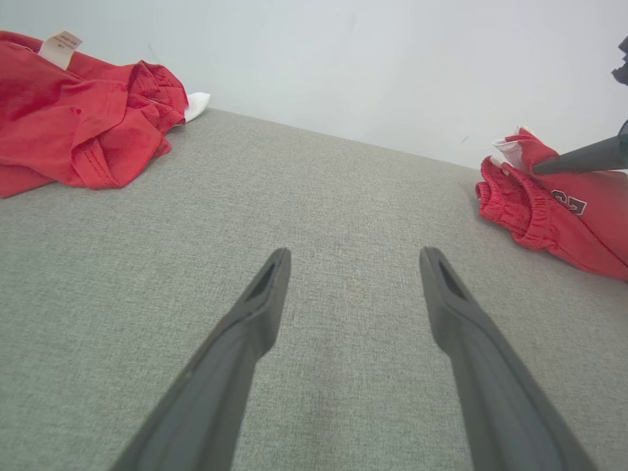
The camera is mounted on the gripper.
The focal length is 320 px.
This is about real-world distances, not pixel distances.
The direct distance between pixel [135, 44] and pixel [362, 364] works out to 25.8 inches.
A string stretched from pixel [362, 411] to pixel [449, 392] would measure 2.2 inches.
Pixel [307, 153] is at a depth of 15.1 inches.
The nearer to the camera, of pixel [553, 122] and pixel [490, 276], is pixel [490, 276].
distance from pixel [490, 276] to pixel [553, 122] is roughly 20.7 inches
From where the picture was taken, pixel [362, 364] is about 7.4 inches away.
